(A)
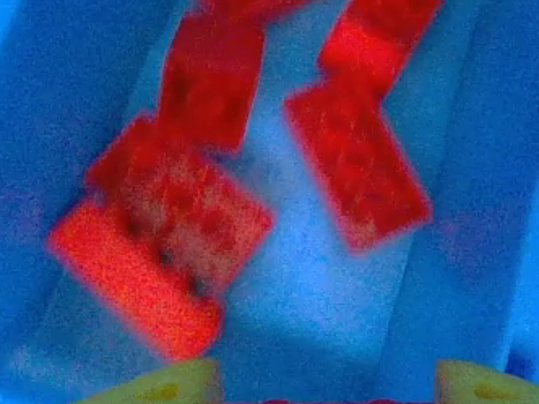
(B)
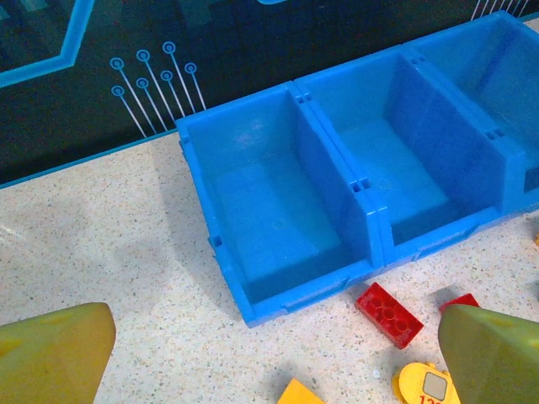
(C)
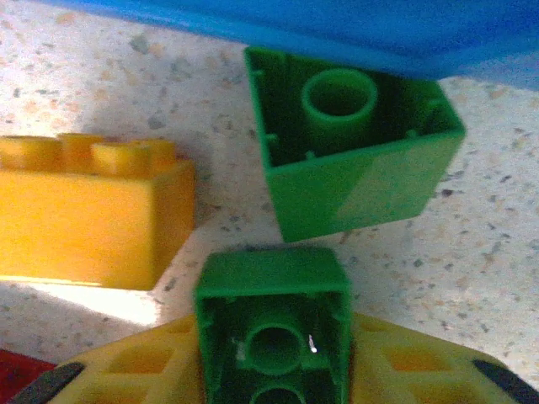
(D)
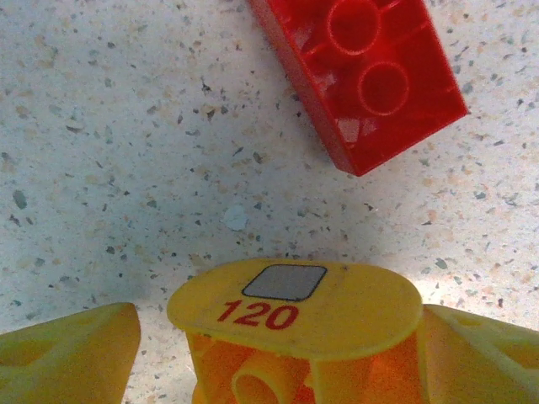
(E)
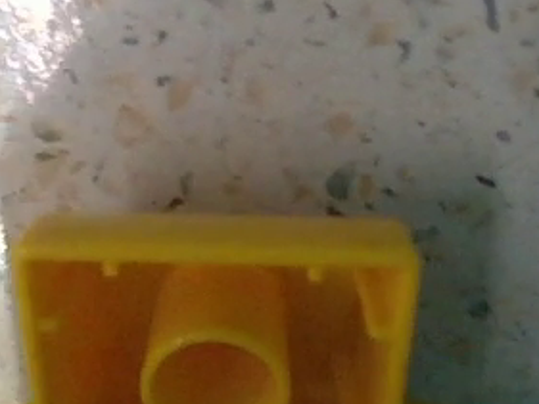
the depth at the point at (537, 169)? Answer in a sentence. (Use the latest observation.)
The point at (537, 169) appears at a camera distance of 7.8 centimeters.
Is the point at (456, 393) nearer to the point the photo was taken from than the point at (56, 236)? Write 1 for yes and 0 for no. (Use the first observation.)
1
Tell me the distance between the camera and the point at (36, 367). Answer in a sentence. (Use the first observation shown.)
The scene depth at the point at (36, 367) is 23.2 centimeters.
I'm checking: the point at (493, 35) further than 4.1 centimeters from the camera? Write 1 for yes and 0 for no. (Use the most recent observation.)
1
